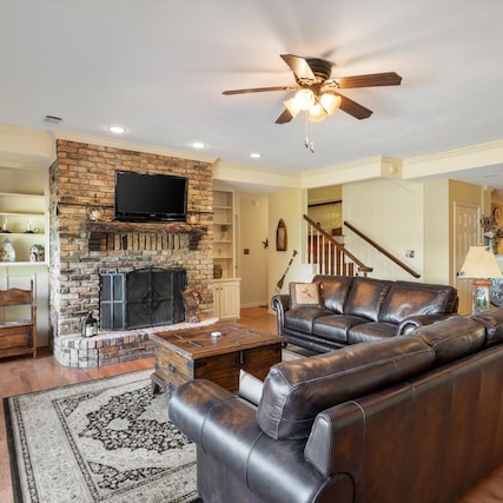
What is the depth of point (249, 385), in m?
1.76
